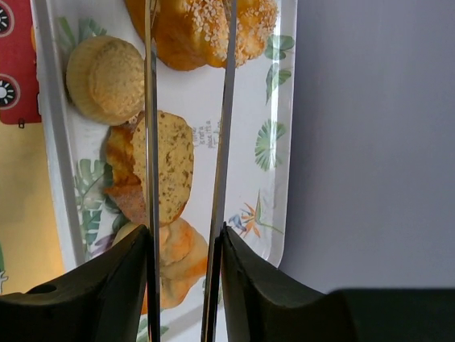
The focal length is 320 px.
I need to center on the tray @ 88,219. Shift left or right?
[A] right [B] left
[B] left
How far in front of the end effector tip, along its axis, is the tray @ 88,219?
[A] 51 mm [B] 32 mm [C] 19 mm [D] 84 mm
[D] 84 mm
